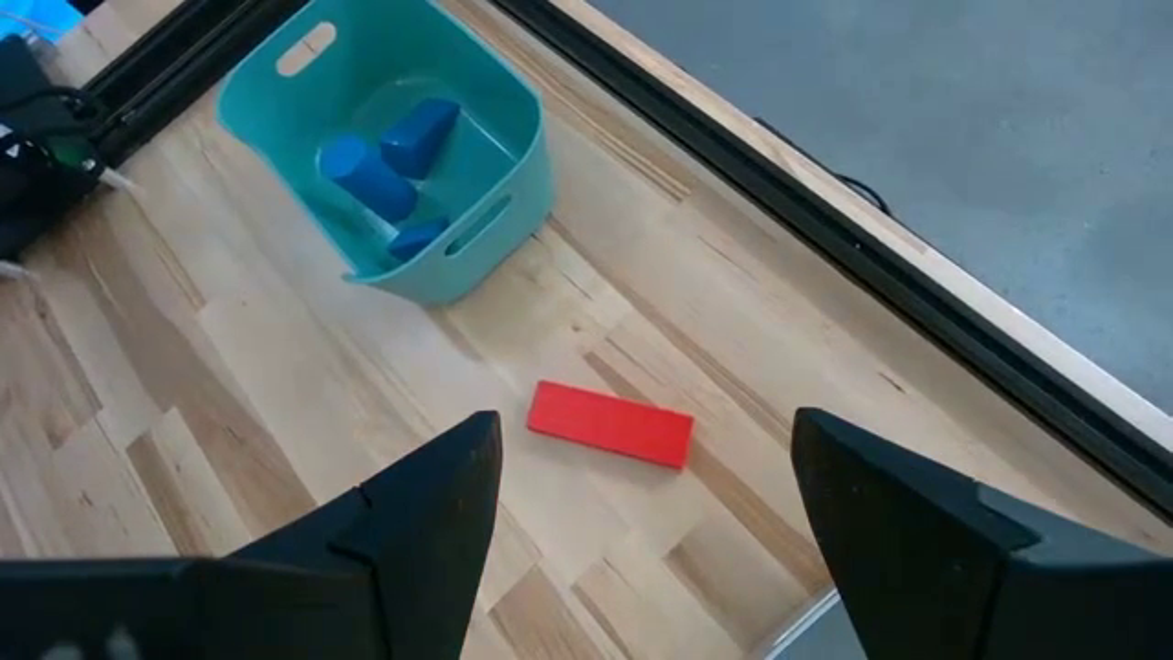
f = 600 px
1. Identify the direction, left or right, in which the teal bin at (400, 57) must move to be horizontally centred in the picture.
right
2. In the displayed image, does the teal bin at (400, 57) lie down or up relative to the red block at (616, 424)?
up
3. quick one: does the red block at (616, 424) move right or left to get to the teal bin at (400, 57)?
left
